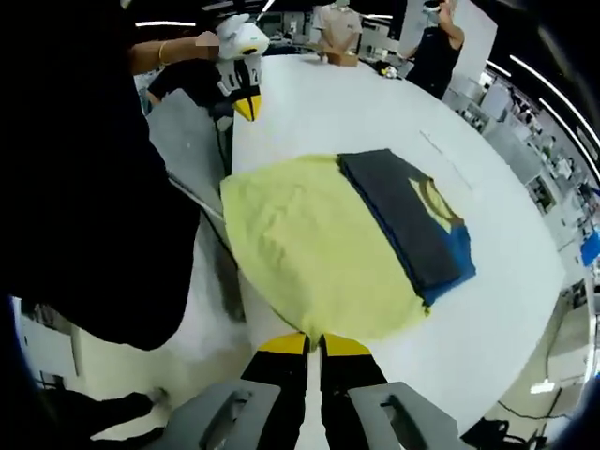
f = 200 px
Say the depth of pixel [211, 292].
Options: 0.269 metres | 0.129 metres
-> 0.269 metres
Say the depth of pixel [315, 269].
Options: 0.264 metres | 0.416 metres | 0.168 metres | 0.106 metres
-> 0.264 metres
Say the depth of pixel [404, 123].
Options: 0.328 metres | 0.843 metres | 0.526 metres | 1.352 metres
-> 0.526 metres
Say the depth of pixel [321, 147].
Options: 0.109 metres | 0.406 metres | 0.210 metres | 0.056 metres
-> 0.406 metres
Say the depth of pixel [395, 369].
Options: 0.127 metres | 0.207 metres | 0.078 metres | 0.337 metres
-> 0.207 metres
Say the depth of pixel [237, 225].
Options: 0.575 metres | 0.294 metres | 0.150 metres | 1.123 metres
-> 0.294 metres
